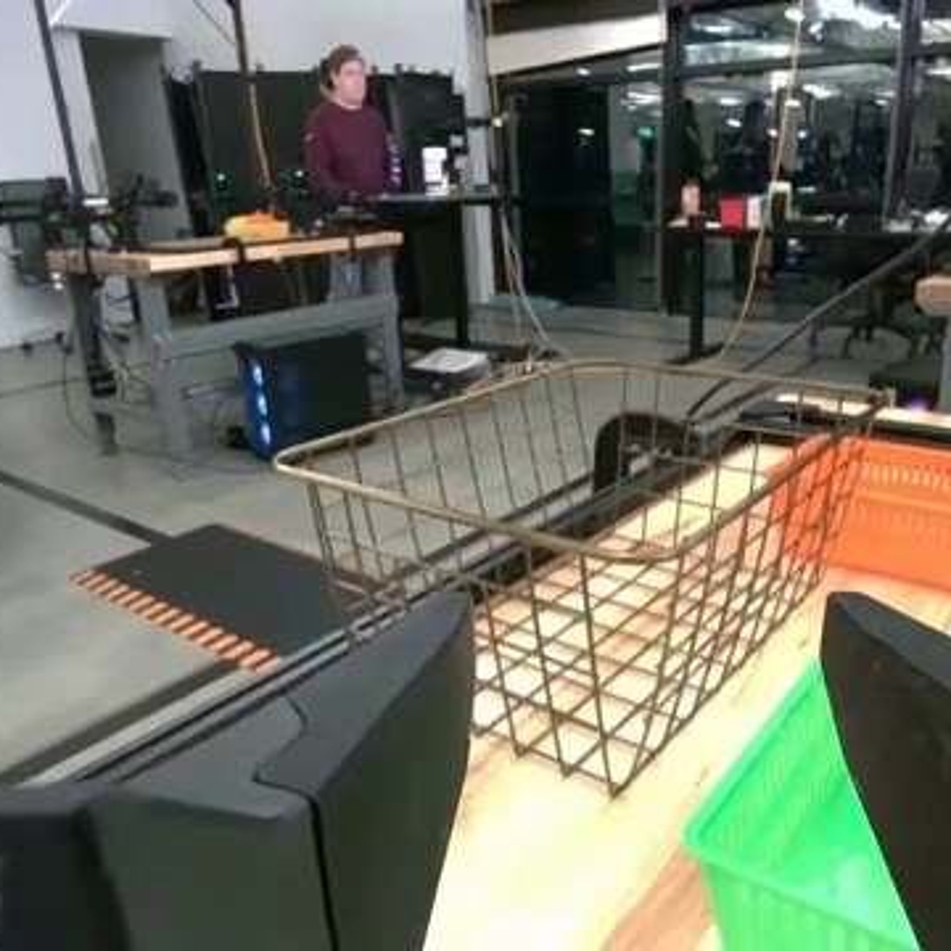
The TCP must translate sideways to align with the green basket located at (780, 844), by 6.3cm right.
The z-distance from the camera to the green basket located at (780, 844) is 31.2cm.
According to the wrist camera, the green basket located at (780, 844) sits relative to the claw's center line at 17.6cm down.
